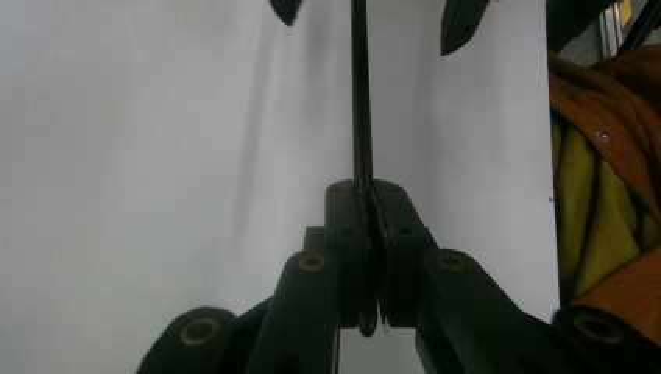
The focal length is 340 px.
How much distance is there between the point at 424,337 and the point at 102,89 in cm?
17.3

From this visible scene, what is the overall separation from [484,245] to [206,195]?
13.8 centimetres

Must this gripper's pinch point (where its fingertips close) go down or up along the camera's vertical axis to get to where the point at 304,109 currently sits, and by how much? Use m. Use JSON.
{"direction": "up", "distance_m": 0.047}

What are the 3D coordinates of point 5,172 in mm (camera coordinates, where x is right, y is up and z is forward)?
(-139, 6, 143)

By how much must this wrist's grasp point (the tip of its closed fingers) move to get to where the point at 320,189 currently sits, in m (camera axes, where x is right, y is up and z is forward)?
(-0.015, 0.006, 0.051)

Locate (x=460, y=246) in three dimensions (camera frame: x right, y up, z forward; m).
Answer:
(0.065, -0.030, 0.169)

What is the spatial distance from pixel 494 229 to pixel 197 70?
0.565 feet

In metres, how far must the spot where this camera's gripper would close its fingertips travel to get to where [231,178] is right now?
0.073

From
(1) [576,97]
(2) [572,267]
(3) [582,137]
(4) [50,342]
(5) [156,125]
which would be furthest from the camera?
(1) [576,97]

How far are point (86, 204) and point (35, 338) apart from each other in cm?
5.4

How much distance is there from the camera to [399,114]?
183 millimetres

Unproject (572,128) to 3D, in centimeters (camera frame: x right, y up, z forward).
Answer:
(18.9, 4.6, 26.2)

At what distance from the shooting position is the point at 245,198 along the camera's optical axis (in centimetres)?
15.7

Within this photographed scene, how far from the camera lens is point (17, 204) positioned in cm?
14.1

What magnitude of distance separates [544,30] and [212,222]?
23.2 centimetres

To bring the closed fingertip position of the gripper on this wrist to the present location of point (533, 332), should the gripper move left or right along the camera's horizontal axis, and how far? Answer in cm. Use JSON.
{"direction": "right", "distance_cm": 2.2}

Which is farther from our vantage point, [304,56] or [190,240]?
[304,56]

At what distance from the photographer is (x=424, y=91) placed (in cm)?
18.9

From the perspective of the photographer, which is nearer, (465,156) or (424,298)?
(424,298)

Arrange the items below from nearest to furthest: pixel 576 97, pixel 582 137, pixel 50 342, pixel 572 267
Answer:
pixel 50 342 < pixel 572 267 < pixel 582 137 < pixel 576 97

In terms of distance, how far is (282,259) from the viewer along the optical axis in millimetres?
153

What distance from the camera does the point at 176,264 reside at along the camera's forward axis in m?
0.146

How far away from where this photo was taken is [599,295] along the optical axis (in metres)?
0.217

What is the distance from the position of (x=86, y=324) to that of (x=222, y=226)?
64 mm

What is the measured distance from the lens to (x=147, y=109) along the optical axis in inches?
6.30

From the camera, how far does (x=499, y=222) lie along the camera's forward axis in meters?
0.176

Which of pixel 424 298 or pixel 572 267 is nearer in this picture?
pixel 424 298
